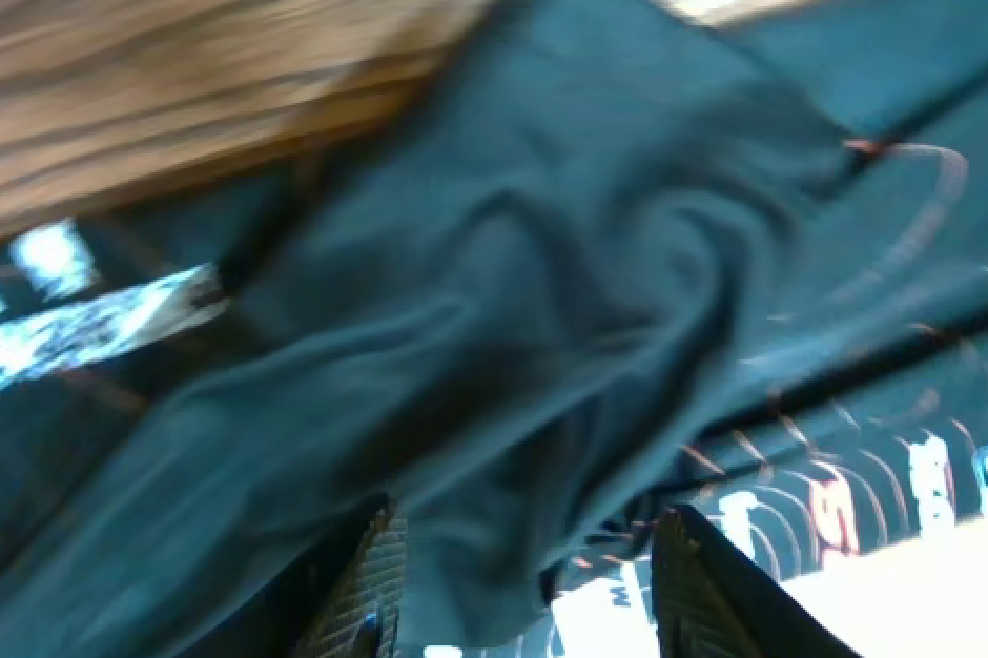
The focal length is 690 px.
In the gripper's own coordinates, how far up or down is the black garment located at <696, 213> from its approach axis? up 2.2 cm
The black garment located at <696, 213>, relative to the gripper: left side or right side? right
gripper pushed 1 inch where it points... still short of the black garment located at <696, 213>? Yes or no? yes
